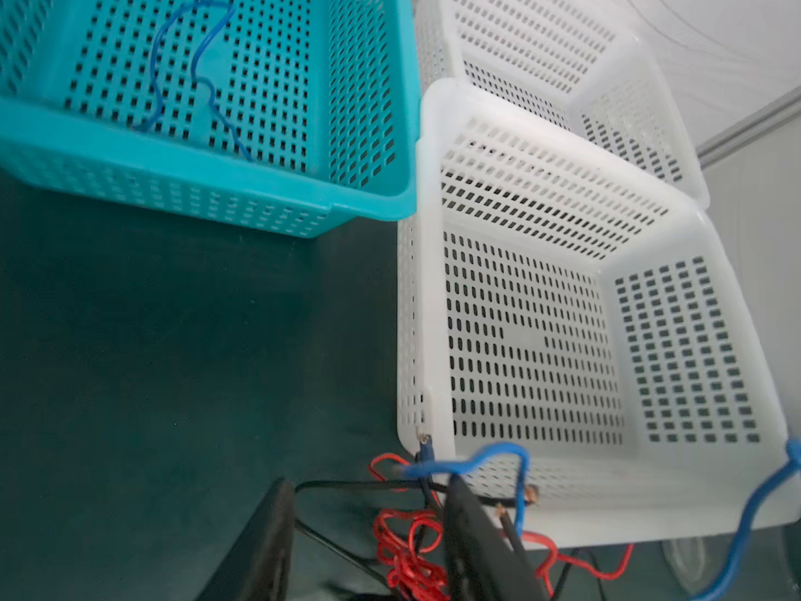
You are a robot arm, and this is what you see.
> Say the depth of the white basket at 579,345.
38.2 centimetres
> how much further forward from fingertips to the teal basket at 16,57
19.8 centimetres
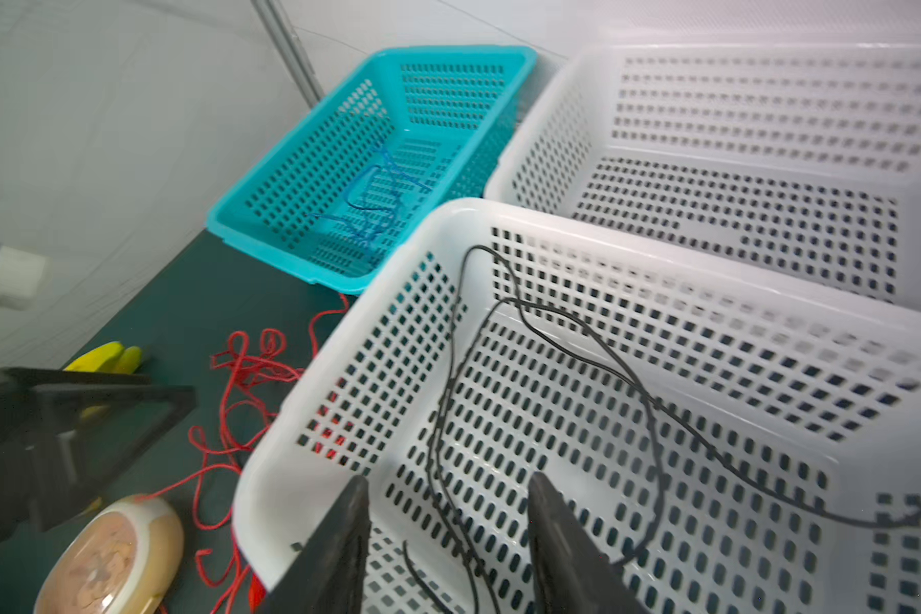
> Say the depth of the tan alarm clock at 114,572.
27.8 centimetres
